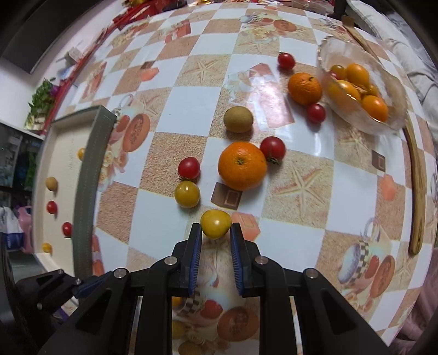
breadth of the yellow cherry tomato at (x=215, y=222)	2.2 cm
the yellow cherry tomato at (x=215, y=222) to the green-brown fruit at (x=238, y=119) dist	8.7 cm
